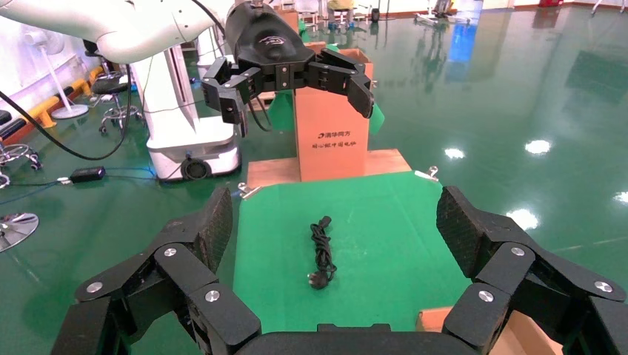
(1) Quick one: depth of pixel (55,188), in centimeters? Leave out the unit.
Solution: 225.1
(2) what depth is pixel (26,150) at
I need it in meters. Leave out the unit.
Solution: 2.624
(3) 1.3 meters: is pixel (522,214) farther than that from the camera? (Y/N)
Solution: Y.
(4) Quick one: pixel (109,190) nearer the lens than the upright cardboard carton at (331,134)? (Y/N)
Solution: N.
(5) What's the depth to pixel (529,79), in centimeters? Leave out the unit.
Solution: 322.1
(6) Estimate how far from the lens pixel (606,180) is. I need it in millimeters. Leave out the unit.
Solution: 1886
